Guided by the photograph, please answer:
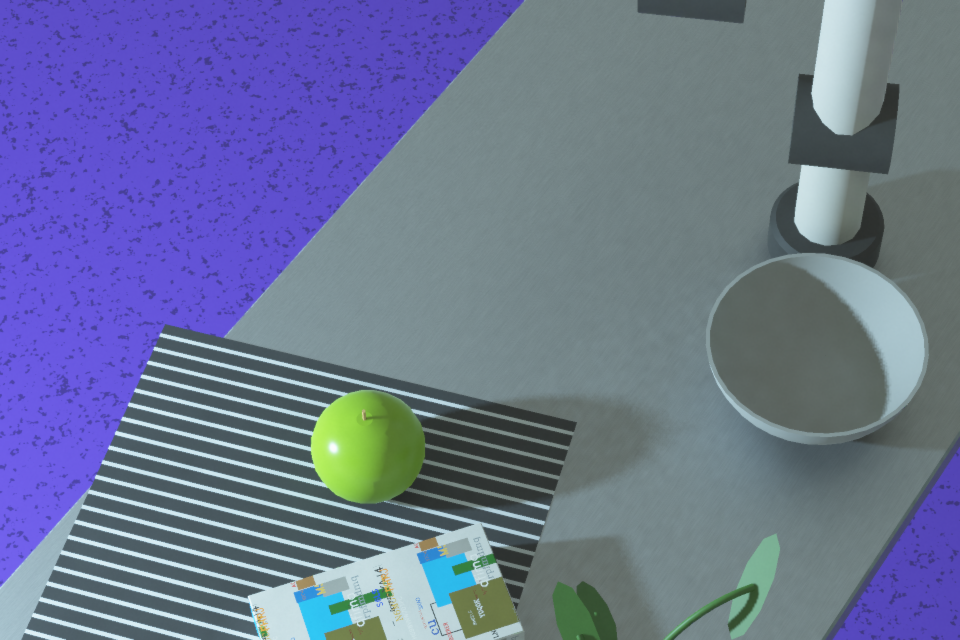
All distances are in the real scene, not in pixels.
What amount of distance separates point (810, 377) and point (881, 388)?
5.2 cm

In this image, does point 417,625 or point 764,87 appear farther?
point 764,87

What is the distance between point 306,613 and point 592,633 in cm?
37.0

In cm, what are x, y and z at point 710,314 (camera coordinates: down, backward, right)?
(-0.4, -163.6, 16.6)

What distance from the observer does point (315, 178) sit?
275.4 cm

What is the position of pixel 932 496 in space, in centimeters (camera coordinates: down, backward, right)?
(19.3, -247.9, 49.5)

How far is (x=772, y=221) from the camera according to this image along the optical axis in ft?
5.609

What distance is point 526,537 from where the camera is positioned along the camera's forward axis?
1599 mm

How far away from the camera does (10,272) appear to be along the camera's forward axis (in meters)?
2.687

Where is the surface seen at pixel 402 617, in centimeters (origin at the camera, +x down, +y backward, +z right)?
(20.0, -152.4, -5.2)

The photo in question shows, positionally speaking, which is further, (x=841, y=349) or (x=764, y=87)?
(x=764, y=87)

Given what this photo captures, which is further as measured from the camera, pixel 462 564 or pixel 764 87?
pixel 764 87

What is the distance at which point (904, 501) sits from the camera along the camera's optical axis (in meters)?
1.607

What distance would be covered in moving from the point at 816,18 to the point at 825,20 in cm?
36.5

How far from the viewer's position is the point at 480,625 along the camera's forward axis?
4.983ft

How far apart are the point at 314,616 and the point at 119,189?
1319 millimetres

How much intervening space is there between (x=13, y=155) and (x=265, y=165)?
0.313m

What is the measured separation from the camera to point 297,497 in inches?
63.87

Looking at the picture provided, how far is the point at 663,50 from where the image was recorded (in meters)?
1.852

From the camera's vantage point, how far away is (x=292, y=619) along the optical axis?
60.05 inches

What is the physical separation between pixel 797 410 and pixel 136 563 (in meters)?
0.487

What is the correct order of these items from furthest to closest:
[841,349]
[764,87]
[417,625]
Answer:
[764,87], [841,349], [417,625]

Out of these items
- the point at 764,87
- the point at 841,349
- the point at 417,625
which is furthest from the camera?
the point at 764,87
